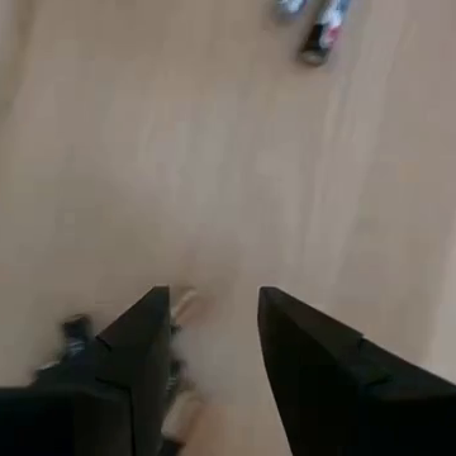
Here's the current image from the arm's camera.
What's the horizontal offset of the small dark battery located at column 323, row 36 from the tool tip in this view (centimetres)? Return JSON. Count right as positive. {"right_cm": 4.5}
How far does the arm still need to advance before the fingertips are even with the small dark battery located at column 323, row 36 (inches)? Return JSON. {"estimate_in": 3.0}
